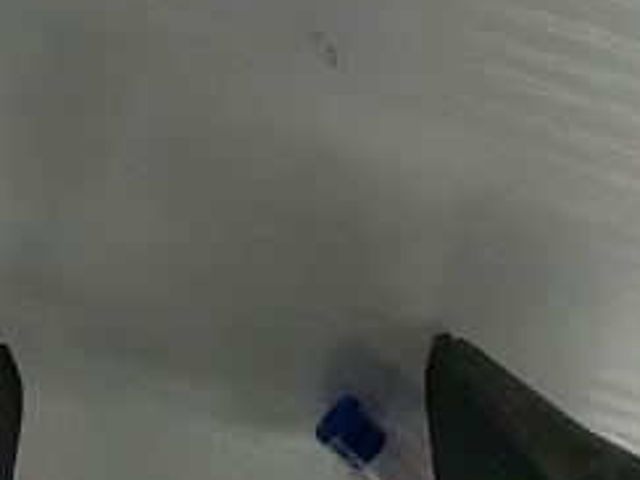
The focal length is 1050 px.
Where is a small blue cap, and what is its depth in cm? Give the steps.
Location: (348, 431)
Edge pixels: (327, 410), (376, 458)
Apparent size = √((376 − 327)² + (458 − 410)²) = 69 px
True size ≈ 1.1 cm
Depth = focal length × true size ÷ apparent size = 1050 × 1.1 ÷ 69 = 16.7 cm
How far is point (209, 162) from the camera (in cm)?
14.9
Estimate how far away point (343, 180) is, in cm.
14.7
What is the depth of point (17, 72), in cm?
14.9
